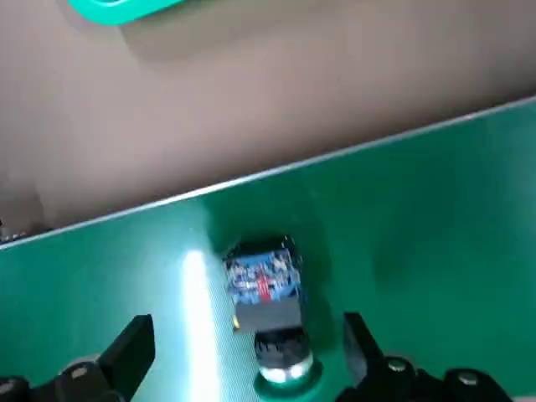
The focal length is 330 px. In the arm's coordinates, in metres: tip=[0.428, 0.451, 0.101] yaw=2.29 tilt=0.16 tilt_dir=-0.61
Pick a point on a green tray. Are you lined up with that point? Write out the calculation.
Green tray: pixel (120, 12)
Where the gripper would land: (251, 314)
Gap right in the image ≈ -0.096 m
Gap up in the image ≈ 0.167 m
Image right, in the arm's axes = (cos(yaw), sin(yaw)) = (cos(2.29), sin(2.29)) = (-0.659, 0.752)
Image up, in the arm's axes = (-sin(yaw), cos(yaw)) = (-0.752, -0.659)
Move = gap right × image right + gap up × image up = -0.096 × (-0.659, 0.752) + 0.167 × (-0.752, -0.659) = (-0.062, -0.182) m
Target = tip + move = (0.428, 0.451) + (-0.062, -0.182) = (0.366, 0.269) m
Length of the move = √((-0.062)² + (-0.182)²) = 0.192 m
Lined up (within 0.02 m)? 0.192 ≥ 0.02, so no
